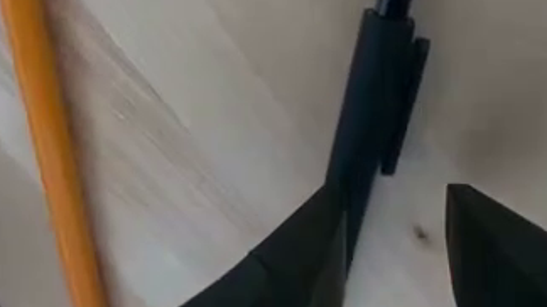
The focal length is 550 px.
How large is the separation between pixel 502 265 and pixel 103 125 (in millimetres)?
102

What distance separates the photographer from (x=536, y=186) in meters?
0.110

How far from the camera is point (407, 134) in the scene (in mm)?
115

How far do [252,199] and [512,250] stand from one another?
73 mm

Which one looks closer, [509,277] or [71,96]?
[509,277]

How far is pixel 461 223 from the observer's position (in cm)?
9.4

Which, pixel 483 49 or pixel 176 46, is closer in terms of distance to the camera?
pixel 483 49

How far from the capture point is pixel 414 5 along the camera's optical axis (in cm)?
10.4

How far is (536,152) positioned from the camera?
0.351ft

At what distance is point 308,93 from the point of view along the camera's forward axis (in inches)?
4.71

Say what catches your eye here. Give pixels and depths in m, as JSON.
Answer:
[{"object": "pencil", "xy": [29, 110], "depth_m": 0.137}]

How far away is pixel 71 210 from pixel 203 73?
53mm

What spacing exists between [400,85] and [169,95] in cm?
5.6

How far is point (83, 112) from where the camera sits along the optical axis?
0.470 ft

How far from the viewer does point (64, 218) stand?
0.494 ft

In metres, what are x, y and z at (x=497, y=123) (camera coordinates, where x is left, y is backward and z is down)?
(-0.046, -0.107, -0.006)

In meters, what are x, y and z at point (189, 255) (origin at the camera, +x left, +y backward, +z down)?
(0.021, -0.151, 0.027)
